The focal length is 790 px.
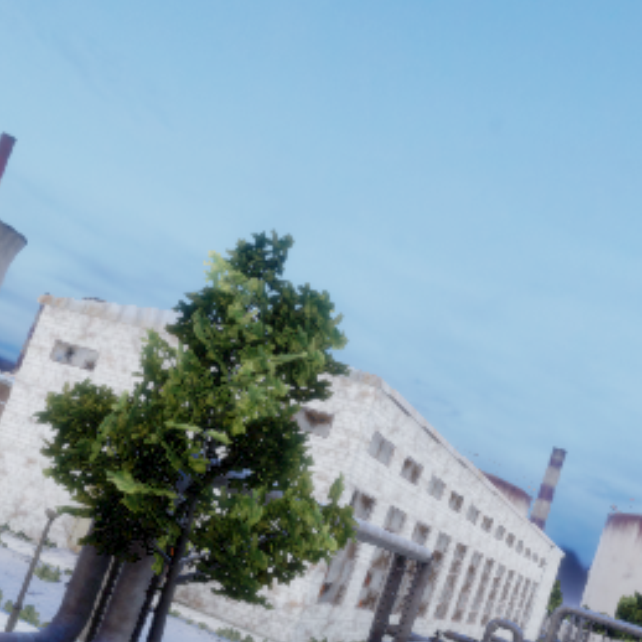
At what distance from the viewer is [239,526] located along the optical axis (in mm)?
12692

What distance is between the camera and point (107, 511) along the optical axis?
12663mm

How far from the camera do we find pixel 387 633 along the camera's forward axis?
39.0 metres

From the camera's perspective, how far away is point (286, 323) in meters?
14.2

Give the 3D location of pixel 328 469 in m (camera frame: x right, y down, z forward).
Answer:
(0.36, 6.28, 32.01)

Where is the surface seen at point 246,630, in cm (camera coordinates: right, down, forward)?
(-296, 1246, 3020)

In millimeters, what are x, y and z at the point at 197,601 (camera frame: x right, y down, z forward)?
(-5165, 11860, 32094)

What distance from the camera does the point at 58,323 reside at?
4081 centimetres

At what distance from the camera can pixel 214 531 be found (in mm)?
13445

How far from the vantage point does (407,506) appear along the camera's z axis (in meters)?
38.4

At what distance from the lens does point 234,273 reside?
570 inches

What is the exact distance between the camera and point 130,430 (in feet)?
41.0
